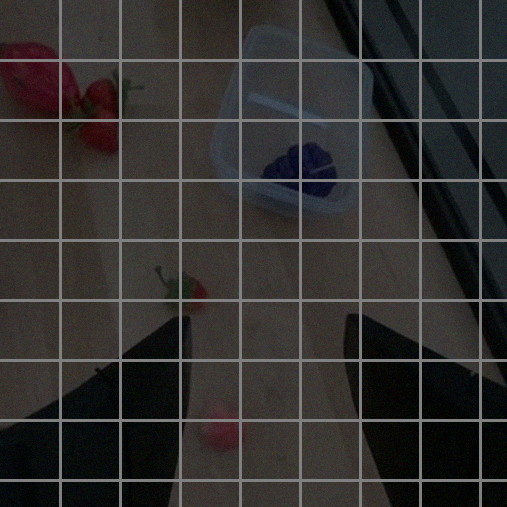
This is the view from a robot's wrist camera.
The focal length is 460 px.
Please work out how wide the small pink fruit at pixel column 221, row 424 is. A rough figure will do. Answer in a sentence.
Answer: I'd estimate 3 centimeters.
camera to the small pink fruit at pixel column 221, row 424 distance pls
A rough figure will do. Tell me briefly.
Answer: Close to 30 centimeters.
